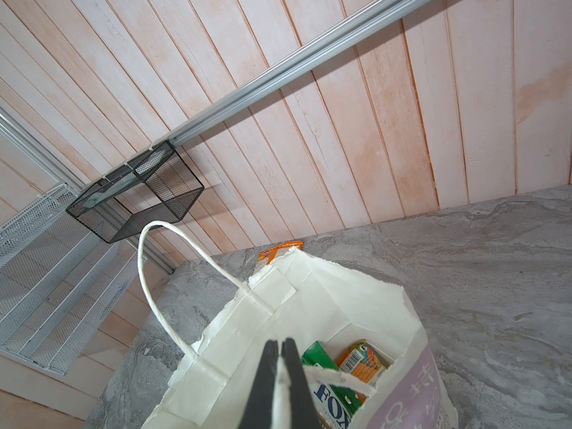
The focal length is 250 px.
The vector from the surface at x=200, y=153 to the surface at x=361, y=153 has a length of 38.4 cm.
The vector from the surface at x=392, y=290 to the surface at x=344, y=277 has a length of 5.0 cm.
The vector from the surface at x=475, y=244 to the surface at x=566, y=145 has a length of 18.5 cm.
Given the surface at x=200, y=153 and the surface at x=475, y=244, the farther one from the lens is the surface at x=200, y=153.
